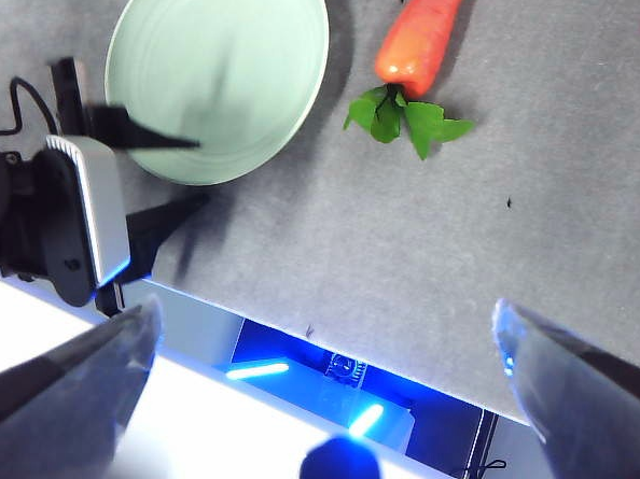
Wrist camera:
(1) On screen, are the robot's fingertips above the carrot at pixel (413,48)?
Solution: no
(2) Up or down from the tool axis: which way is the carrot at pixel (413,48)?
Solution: up
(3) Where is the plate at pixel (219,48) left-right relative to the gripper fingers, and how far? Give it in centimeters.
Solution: 9.2 cm to the left
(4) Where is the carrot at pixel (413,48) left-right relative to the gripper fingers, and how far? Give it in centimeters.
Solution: 5.2 cm to the right
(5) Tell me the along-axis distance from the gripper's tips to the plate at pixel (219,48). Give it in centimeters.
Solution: approx. 31.0 cm
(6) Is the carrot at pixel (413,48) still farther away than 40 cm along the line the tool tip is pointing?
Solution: no
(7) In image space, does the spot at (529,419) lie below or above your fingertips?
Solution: below
